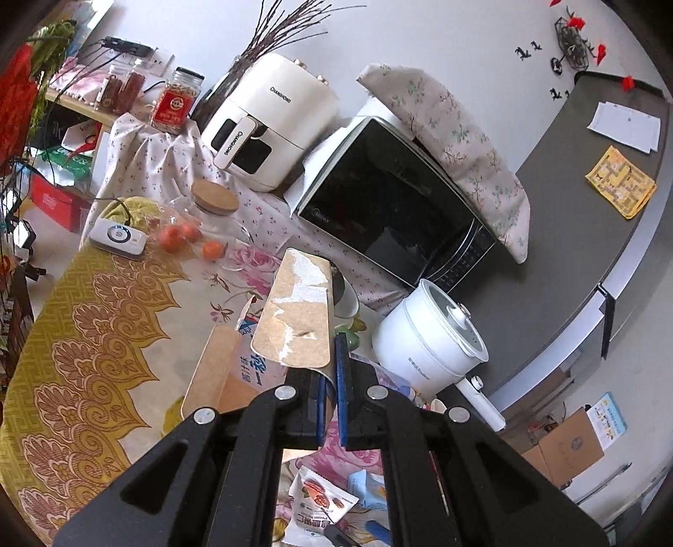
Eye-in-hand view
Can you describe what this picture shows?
A black gripper holds a worn cardboard box over a cluttered table with a patterned cloth, kitchen appliances, jars and packets, with a grey fridge-like cabinet to the right.
Which is nearer to us in this shot, pixel (184,377) or the white cooker at (433,336)?
Pixel (184,377).
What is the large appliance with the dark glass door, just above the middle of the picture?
It is a microwave oven with a flowered cloth draped over its top.
For this image, determine the depth of pixel (285,99). [millimetres]
425 millimetres.
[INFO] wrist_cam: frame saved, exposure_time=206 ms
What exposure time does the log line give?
The log line gives an exposure time of 206 ms.
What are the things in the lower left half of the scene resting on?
A table with a patterned tablecloth
